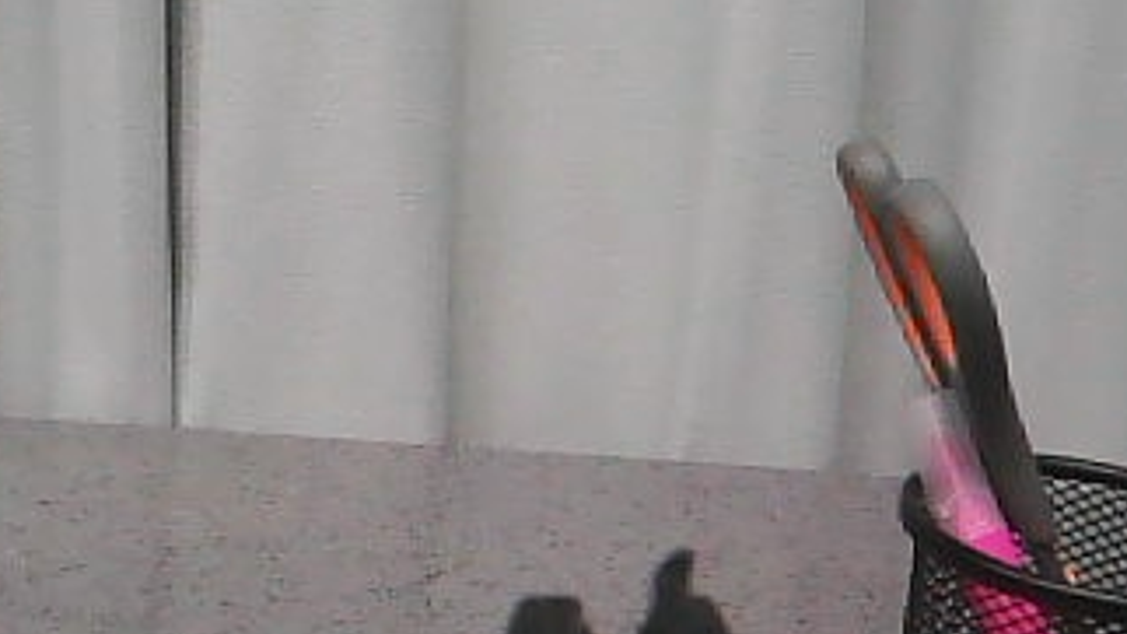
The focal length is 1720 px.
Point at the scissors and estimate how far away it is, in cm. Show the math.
Pixel: (925, 264)
Edge pixels: (868, 142), (1056, 541)
Apparent size = √((1056 − 868)² + (541 − 142)²) = 441 px
Actual size ≈ 10.5 cm
Depth = focal length × actual size ÷ apparent size = 1720 × 10.5 ÷ 441 = 41.0 cm
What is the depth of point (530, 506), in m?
0.629
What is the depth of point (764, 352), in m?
0.684
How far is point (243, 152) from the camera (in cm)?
64.5
